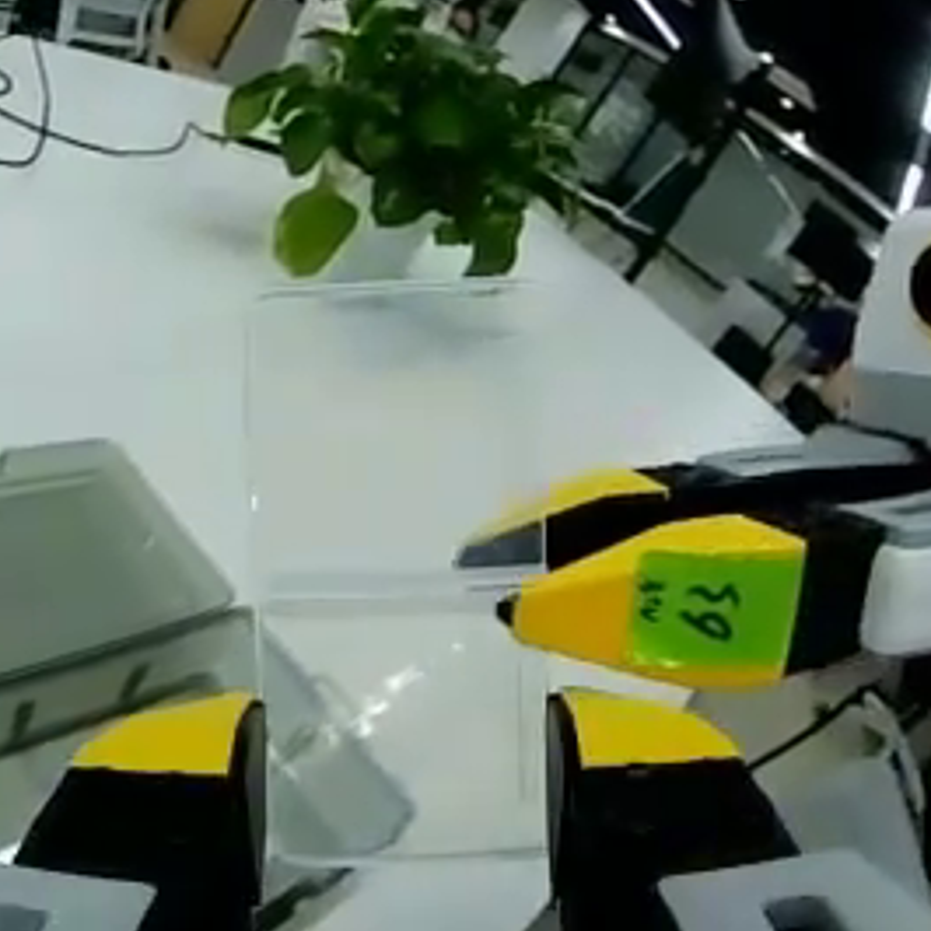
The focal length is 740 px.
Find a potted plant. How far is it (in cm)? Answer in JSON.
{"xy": [418, 141], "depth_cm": 65.1}
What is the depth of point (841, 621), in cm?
10.8
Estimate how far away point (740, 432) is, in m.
1.24
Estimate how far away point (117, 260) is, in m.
0.57
